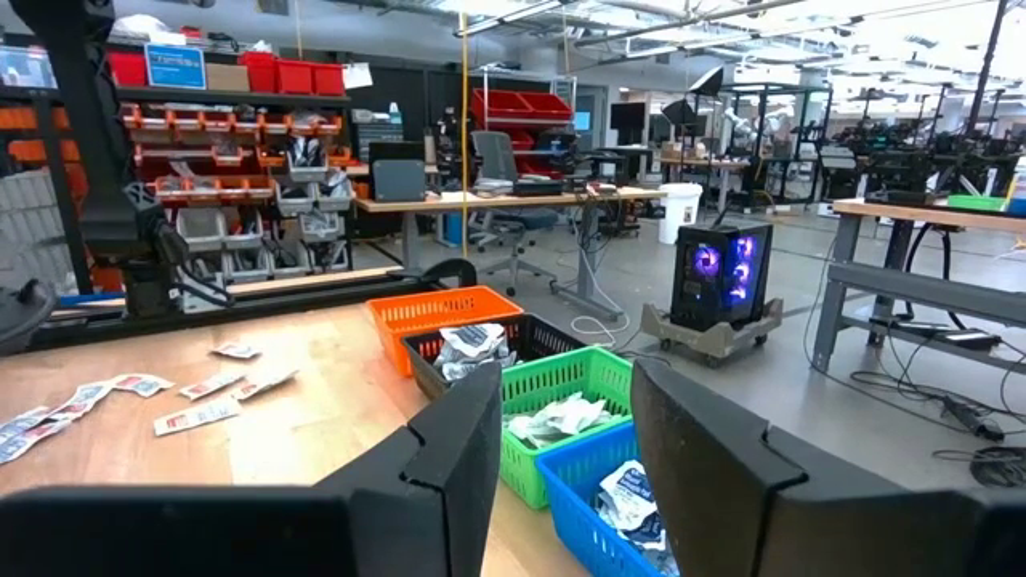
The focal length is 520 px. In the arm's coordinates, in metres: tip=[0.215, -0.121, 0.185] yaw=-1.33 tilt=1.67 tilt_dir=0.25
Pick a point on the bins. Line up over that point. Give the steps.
Bins: at (560, 385)
Going straight down, the gripper lands: below the image
Offset right in the image ≈ 0.030 m
Offset up in the image ≈ 0.327 m
Image right, in the arm's axes = (cos(yaw), sin(yaw)) = (cos(-1.33), sin(-1.33)) = (0.238, -0.971)
Image up, in the arm's axes = (-sin(yaw), cos(yaw)) = (0.971, 0.238)
Move = offset right × image right + offset up × image up = 0.030 × (0.238, -0.971) + 0.327 × (0.971, 0.238) = (0.325, 0.049) m
New position = tip + move = (0.215, -0.121) + (0.325, 0.049) = (0.540, -0.072) m
Length of the move = √(0.325² + 0.049²) = 0.329 m
Lined up already (within 0.02 m)? 0.329 ≥ 0.02, so no
